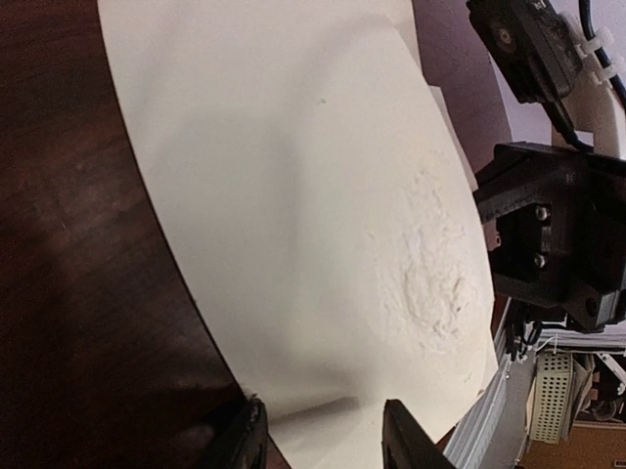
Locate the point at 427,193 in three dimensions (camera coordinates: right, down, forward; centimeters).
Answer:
(3.8, -1.8, 11.2)

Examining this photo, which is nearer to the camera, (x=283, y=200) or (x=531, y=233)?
(x=283, y=200)

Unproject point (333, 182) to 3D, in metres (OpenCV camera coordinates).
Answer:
(0.004, -0.020, 0.106)

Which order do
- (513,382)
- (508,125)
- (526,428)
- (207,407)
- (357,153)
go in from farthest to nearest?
(526,428)
(508,125)
(513,382)
(357,153)
(207,407)

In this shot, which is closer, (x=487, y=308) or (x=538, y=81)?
(x=538, y=81)

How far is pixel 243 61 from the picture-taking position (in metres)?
0.09

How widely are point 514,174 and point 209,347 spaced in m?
0.13

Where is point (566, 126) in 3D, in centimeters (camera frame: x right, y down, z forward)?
(10.6, -5.1, 10.9)

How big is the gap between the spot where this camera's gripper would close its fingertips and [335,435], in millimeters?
27

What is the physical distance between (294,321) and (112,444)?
6.5cm

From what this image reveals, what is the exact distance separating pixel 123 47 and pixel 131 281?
63mm

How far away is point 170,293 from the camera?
3.09 inches

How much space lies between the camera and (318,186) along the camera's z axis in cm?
10.4

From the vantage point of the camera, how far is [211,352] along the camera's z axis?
0.09 meters

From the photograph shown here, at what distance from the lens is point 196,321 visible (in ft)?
0.27

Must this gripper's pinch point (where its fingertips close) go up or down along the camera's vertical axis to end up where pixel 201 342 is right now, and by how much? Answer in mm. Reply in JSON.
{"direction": "up", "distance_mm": 26}

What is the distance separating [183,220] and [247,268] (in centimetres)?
2.3

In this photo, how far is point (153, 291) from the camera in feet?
0.25

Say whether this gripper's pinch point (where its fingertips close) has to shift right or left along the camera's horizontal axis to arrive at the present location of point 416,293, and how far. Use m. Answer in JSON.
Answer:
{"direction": "right", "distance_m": 0.033}

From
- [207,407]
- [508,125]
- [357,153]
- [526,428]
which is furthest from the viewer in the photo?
[526,428]

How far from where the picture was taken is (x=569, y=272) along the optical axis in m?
0.11

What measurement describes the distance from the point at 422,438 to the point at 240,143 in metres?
0.09

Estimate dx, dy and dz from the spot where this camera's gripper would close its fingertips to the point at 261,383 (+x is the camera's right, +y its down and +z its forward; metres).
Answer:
(-0.020, -0.009, 0.003)

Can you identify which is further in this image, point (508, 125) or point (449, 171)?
point (508, 125)

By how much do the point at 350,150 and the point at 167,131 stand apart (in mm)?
59

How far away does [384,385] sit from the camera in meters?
0.12

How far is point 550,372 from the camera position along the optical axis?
55.9 cm
